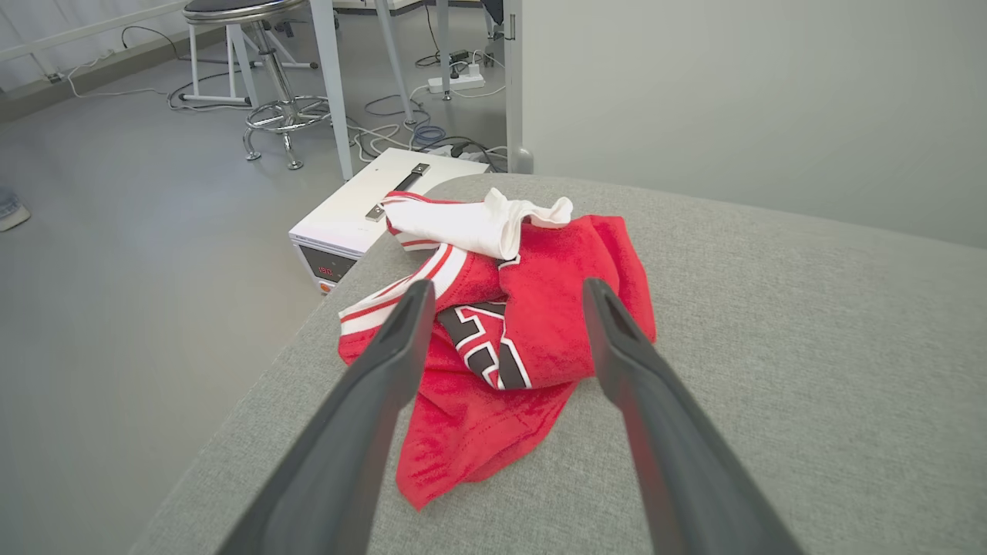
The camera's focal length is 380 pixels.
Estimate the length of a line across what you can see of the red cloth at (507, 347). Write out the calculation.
Physical size ≈ 11.8 cm
Opposite edges: (461, 250), (548, 431)
Size in pixels = sqrt((548 - 461)^2 + (431 - 250)^2) = 201 px
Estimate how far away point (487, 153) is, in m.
1.145
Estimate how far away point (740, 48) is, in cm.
45.9
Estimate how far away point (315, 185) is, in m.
1.138
